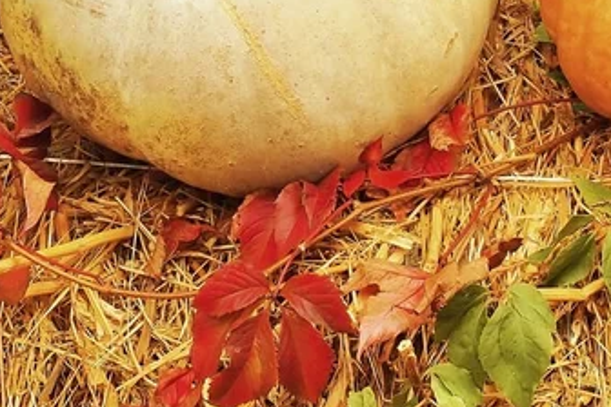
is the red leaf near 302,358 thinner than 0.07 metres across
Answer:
Yes.
